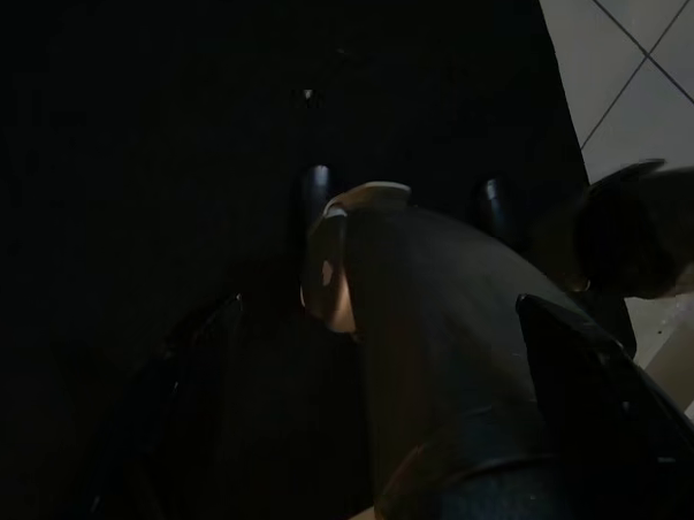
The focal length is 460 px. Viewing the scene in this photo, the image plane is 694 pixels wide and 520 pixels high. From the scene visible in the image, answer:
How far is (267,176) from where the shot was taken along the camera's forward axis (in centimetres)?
58.1

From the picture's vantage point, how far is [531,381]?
101 millimetres

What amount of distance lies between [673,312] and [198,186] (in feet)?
2.676

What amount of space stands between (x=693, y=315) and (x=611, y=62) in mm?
459

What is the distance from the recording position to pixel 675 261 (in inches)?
9.82

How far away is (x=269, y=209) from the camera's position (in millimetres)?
585

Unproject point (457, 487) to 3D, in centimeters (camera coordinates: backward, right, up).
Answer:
(-9.1, 2.2, -4.5)

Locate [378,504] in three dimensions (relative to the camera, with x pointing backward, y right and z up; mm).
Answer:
(-123, 8, -65)

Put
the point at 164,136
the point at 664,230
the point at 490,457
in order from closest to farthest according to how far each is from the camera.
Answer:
the point at 490,457 < the point at 664,230 < the point at 164,136

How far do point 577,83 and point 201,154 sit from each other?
54.0cm

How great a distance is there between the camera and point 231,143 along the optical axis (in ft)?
1.862

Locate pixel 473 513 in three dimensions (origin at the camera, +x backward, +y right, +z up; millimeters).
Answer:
(-88, 24, -48)

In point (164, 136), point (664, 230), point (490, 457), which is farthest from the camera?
point (164, 136)

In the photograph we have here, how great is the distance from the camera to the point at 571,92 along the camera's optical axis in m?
0.678

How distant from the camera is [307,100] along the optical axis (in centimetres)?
57.4

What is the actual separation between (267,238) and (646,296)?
16.57 inches

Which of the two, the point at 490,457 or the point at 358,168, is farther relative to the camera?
the point at 358,168

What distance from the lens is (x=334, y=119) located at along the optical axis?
58.3 centimetres

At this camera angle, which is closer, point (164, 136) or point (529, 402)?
point (529, 402)

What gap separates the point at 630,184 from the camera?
27.4cm

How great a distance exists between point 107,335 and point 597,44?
778 millimetres

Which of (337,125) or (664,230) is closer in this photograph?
(664,230)

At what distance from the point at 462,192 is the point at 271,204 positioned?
0.256 metres
